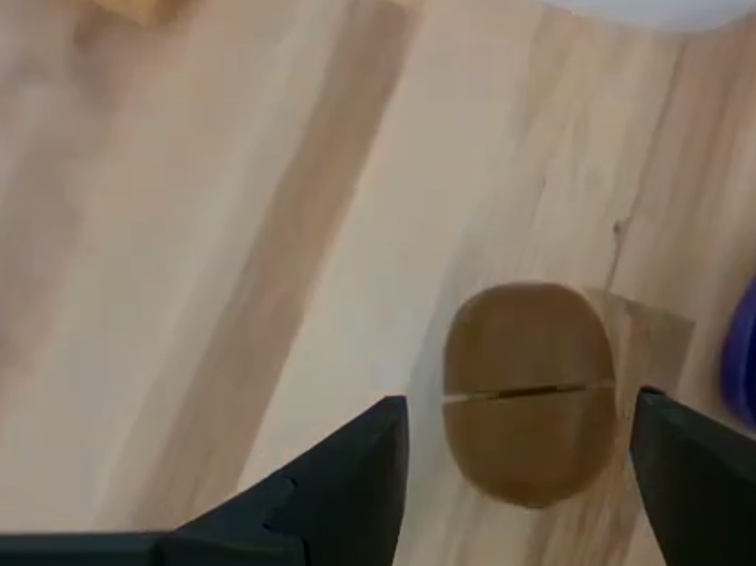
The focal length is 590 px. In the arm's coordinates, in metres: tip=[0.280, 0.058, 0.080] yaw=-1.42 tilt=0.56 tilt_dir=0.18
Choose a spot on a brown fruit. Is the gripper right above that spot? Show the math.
Brown fruit: pixel (530, 393)
Where the gripper would land: (504, 426)
Gap right in the picture ≈ 0.007 m
Gap up in the picture ≈ 0.009 m
Picture right, in the arm's axes = (cos(yaw), sin(yaw)) = (cos(-1.42), sin(-1.42)) = (0.150, -0.989)
Picture up, in the arm's axes = (-sin(yaw), cos(yaw)) = (0.989, 0.150)
Move = gap right · picture right + gap up · picture up = 0.007 · (0.150, -0.989) + 0.009 · (0.989, 0.150) = (0.010, -0.006) m
New position = tip + move = (0.280, 0.058) + (0.010, -0.006) = (0.290, 0.052) m
Length of the move = √(0.010² + (-0.006)²) = 0.012 m
Lined up (within 0.02 m)? 0.012 < 0.02, so yes
